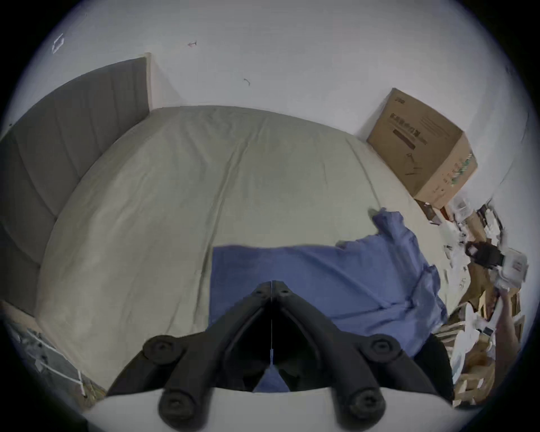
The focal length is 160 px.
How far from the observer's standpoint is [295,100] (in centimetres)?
77.6

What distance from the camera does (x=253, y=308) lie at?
0.076 meters

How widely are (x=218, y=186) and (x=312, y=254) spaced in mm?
260

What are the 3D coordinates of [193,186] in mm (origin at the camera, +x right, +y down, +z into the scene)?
(-182, -71, 346)

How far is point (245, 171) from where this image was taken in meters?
0.415

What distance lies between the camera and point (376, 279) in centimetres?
29.4

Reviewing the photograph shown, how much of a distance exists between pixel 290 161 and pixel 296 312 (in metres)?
0.483

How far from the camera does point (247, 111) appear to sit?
746mm

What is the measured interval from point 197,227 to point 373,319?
400mm

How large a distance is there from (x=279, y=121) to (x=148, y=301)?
2.844 feet

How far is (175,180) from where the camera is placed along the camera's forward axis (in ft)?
1.134

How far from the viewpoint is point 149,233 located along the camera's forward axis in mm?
252

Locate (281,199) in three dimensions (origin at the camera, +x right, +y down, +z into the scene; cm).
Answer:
(2.8, -4.1, 38.0)

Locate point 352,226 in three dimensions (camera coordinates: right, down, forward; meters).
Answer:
(0.212, 0.026, 0.378)

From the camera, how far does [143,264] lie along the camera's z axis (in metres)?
0.216

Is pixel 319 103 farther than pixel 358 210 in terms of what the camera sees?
Yes

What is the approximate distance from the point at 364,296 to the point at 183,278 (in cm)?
34.3

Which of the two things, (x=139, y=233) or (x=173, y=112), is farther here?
(x=173, y=112)

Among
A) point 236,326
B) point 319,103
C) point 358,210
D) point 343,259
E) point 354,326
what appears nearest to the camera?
point 236,326

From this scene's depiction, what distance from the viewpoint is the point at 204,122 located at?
1.874 ft

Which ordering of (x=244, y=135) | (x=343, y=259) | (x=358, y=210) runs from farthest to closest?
(x=244, y=135)
(x=358, y=210)
(x=343, y=259)

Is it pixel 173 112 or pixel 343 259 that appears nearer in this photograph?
pixel 343 259

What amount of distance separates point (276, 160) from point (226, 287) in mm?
391
